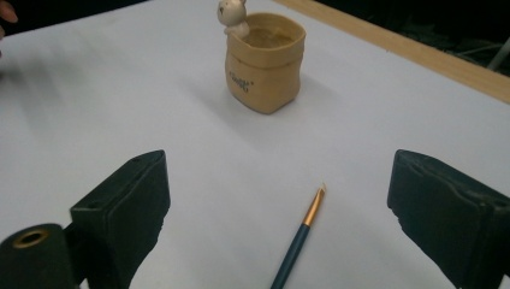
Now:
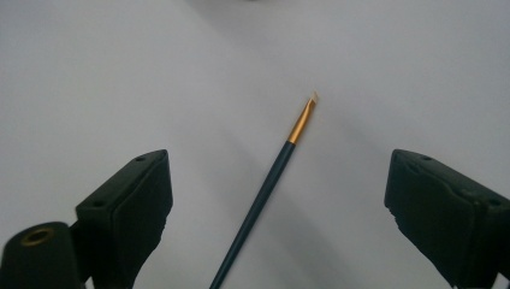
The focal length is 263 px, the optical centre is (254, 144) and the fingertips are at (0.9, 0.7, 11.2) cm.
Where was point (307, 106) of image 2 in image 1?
[317, 194]
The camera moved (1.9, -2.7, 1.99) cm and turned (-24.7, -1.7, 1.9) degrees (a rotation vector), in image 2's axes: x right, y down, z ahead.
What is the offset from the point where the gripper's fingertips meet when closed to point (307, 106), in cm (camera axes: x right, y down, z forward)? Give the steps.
Same point in image 1: (317, 194)
Lens distortion: small
Without the rotation = (317, 194) rotated by (24.7, 1.7, -1.9) degrees = (326, 76)
Shift in y = 76 - 106 = -30 px
Pixels from centre = 76 - 144 = -68 px
Depth = (focal length × move down - pixels from centre × move ahead) / shift = (263 × (-2.7) - (-68) × 1.99) / (-30) = (-710.1 - (-135.32)) / (-30) = -574.78 / (-30) = 19.2 cm
Right of the camera = (x - centre x) × depth / focal length = (307 - 254) × 19.2 / 263 = 3.9 cm
Down from the camera = (y - centre y) × depth / focal length = (106 - 144) × 19.2 / 263 = -2.8 cm
Offset = (right, down, depth) - fingertips = (3.9, -2.8, 19.2) - (0.9, 0.7, 11.2) = (3.0, -3.5, 8.0) cm
Is that point where the fingertips would close? no
